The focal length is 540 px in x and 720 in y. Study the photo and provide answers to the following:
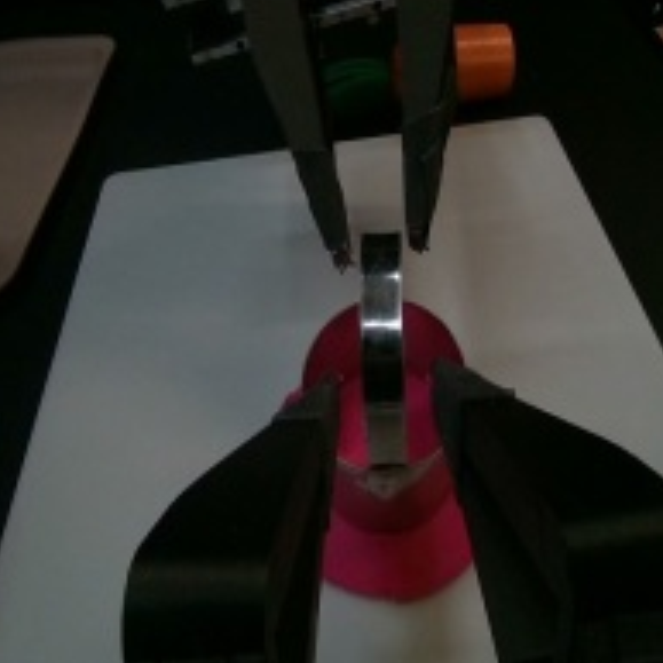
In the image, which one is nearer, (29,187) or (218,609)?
(218,609)

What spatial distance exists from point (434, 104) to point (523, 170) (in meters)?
0.13

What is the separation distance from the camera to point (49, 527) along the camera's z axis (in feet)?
0.68

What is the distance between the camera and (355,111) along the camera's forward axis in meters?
0.32

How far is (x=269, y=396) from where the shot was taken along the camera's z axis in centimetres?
22.9

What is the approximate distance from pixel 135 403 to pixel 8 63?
0.987 feet

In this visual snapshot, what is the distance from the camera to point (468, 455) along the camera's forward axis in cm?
11.6

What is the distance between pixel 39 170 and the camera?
1.108ft

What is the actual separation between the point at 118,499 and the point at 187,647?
15.2cm

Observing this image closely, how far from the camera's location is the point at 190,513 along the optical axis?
0.274 feet

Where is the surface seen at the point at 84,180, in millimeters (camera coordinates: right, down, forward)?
(-146, -68, 327)

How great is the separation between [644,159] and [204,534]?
30.3 centimetres

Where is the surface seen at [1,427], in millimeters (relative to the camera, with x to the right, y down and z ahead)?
(-137, 30, 235)

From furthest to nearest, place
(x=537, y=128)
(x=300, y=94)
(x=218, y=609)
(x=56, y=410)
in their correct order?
(x=537, y=128) → (x=56, y=410) → (x=300, y=94) → (x=218, y=609)

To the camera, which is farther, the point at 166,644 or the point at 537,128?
the point at 537,128

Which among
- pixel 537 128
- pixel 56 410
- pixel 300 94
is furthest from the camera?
pixel 537 128

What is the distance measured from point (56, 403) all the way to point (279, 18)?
0.15 m

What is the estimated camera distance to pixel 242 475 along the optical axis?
93mm

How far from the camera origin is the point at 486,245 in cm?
26.4

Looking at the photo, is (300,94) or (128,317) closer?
(300,94)

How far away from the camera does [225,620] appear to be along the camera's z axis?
2.84 inches

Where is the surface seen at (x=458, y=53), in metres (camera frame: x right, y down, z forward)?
(0.075, -0.124, 0.308)

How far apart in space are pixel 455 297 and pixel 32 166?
26.6 centimetres
